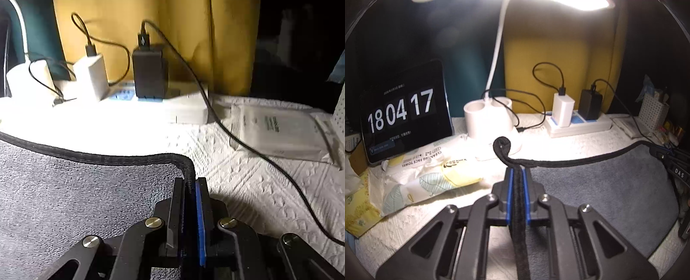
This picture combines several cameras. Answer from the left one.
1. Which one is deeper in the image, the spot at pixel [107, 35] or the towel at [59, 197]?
the spot at pixel [107, 35]
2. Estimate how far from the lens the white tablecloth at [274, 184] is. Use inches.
7 in
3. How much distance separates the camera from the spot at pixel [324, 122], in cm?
25 cm
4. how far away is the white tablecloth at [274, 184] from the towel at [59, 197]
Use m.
0.20 m
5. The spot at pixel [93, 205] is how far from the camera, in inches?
5 in
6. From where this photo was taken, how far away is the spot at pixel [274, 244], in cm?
6 cm
